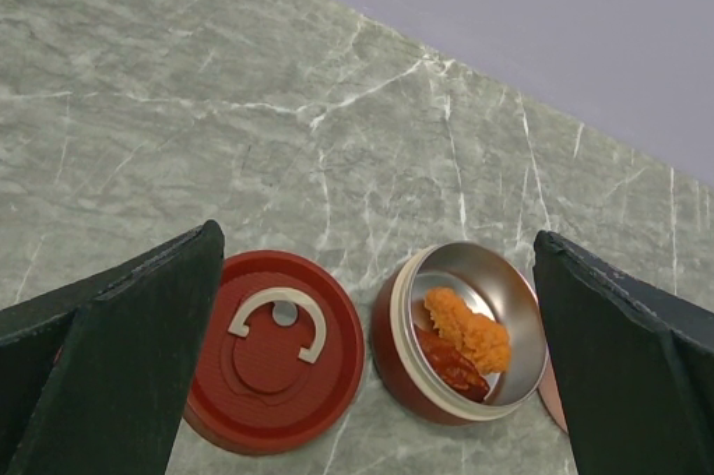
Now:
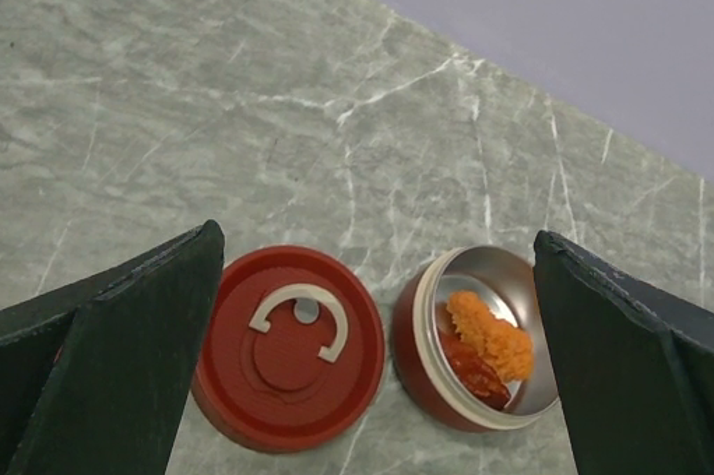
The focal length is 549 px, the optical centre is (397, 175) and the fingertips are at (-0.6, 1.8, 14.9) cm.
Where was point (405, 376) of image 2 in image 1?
[385, 374]
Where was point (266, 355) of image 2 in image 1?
[245, 358]
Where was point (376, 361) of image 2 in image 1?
[356, 360]
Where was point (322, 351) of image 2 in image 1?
[301, 352]
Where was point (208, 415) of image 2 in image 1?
[190, 421]
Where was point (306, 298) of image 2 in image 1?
[284, 301]
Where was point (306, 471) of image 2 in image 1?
[290, 471]
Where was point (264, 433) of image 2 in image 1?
[247, 436]
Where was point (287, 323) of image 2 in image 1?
[265, 326]
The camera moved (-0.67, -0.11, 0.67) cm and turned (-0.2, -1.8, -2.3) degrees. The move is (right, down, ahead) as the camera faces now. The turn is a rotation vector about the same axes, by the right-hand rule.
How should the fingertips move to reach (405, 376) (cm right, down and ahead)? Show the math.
In image 1: (385, 374)
Lens distortion: small
With the camera's turn undone = (385, 374) rotated by (0.2, 1.8, 2.3) degrees = (394, 371)
Shift in x = 394 − 405 = -11 px
Pixels from centre = 394 − 397 = -3 px
Depth = (focal length × move right − pixels from centre × move ahead) ÷ shift = (549 × (-0.67) − (-3) × 0.67) ÷ (-11) = (-367.83 − (-2.01)) ÷ (-11) = -365.82 ÷ (-11) = 33.3 cm
Right of the camera = (x − centre x) × depth ÷ focal length = (405 − 397) × 33.3 ÷ 549 = 0.5 cm
Down from the camera = (y − centre y) × depth ÷ focal length = (376 − 175) × 33.3 ÷ 549 = 12.2 cm
From the fingertips = (right, down, depth) − fingertips = (0.5, 12.2, 33.3) − (-0.6, 1.8, 14.9) = (1.1, 10.4, 18.4) cm
Between the fingers? no
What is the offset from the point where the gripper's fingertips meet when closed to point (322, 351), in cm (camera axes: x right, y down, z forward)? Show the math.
In image 1: (301, 352)
Lens distortion: small
With the camera's turn undone = (301, 352) rotated by (0.2, 1.8, 2.3) degrees = (312, 345)
Shift in x = 312 − 322 = -10 px
Pixels from centre = 312 − 397 = -85 px
Depth = (focal length × move right − pixels from centre × move ahead) ÷ shift = (549 × (-0.67) − (-85) × 0.67) ÷ (-10) = (-367.83 − (-56.95)) ÷ (-10) = -310.88 ÷ (-10) = 31.1 cm
Right of the camera = (x − centre x) × depth ÷ focal length = (322 − 397) × 31.1 ÷ 549 = -4.2 cm
Down from the camera = (y − centre y) × depth ÷ focal length = (351 − 175) × 31.1 ÷ 549 = 10.0 cm
From the fingertips = (right, down, depth) − fingertips = (-4.2, 10.0, 31.1) − (-0.6, 1.8, 14.9) = (-3.6, 8.2, 16.2) cm
Between the fingers? no
